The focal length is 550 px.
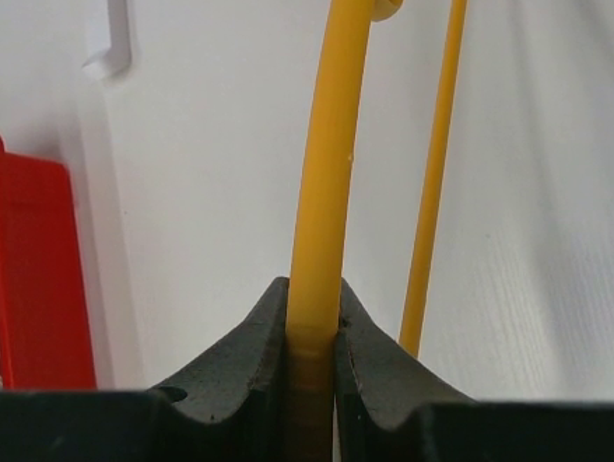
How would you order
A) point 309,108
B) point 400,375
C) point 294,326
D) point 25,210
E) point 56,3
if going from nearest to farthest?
point 400,375 → point 294,326 → point 309,108 → point 25,210 → point 56,3

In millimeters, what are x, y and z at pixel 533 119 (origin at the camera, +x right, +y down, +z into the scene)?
(117, -58, 278)

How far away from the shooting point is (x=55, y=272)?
0.445 metres

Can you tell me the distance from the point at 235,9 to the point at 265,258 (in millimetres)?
179

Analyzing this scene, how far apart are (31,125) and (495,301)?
449 mm

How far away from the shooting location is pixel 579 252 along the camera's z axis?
265 millimetres

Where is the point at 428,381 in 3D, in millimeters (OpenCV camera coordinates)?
(18, 22, 81)

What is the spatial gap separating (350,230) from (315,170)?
8.89 inches

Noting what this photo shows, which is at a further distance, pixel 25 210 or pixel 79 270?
pixel 79 270

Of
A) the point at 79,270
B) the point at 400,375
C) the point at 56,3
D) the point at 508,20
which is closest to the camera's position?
the point at 400,375

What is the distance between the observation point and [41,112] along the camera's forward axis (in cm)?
51.1

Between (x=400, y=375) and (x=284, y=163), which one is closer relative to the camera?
(x=400, y=375)

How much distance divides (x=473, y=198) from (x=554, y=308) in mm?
70

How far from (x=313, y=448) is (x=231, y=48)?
1.108ft

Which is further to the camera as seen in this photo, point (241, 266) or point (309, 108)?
point (241, 266)

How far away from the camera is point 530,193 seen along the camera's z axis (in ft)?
0.912

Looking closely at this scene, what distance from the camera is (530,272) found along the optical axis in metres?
0.277

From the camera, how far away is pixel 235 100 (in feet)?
1.262

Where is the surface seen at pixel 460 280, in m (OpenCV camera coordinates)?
(0.084, 0.027, 0.297)

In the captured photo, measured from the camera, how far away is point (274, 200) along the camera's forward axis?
365 millimetres

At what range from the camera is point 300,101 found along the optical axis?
0.356 metres

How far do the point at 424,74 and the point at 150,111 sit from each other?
226mm

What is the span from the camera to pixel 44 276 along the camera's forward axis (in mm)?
433
